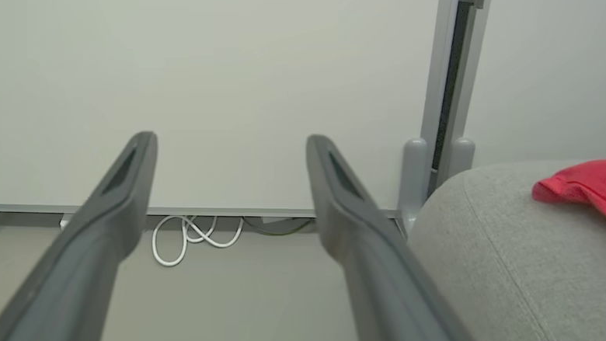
Estimate the distance between the camera and the surface at (184, 294). Answer in inches. Approximately 28.4 inches.
What's the camera's distance to the surface at (1, 8) in inches? Estimated at 22.2 inches.
How much distance separates the camera from the surface at (58, 186) in inches? Somewhere near 30.3 inches.
Along the viewing direction, how far away is the surface at (356, 113) in inches? I'd say 27.9 inches.
what is distance of the surface at (269, 5) to the camera
Answer in inches. Approximately 23.5 inches.
